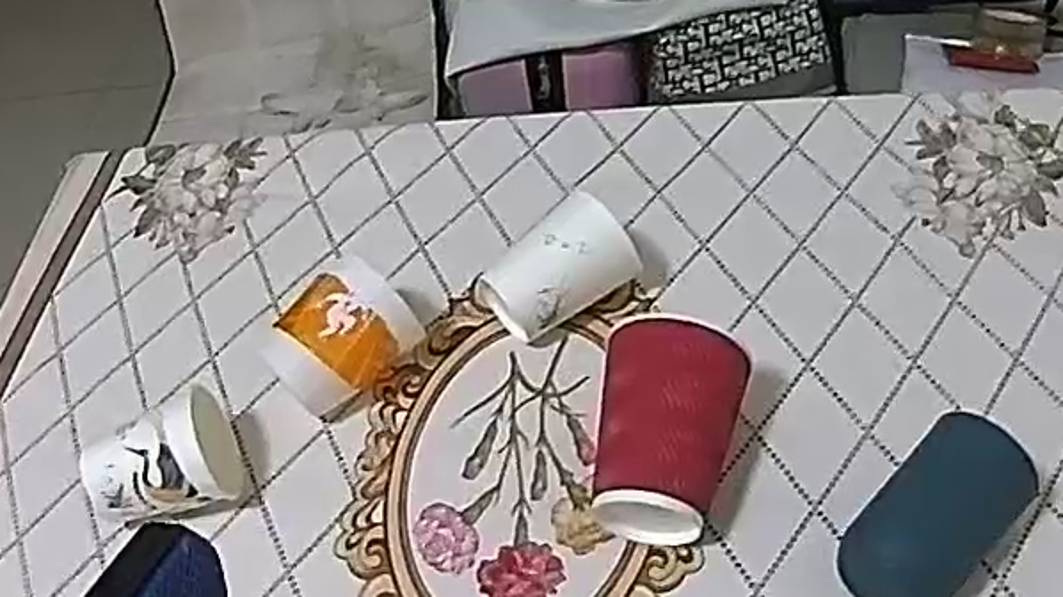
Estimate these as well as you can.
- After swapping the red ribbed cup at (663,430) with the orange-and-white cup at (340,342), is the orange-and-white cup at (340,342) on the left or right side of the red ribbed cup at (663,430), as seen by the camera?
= right
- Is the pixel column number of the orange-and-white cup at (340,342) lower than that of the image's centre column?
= yes
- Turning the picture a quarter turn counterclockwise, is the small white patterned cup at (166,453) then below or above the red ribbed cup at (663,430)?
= below
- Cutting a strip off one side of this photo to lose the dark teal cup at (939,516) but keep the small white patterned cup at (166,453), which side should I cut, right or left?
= right
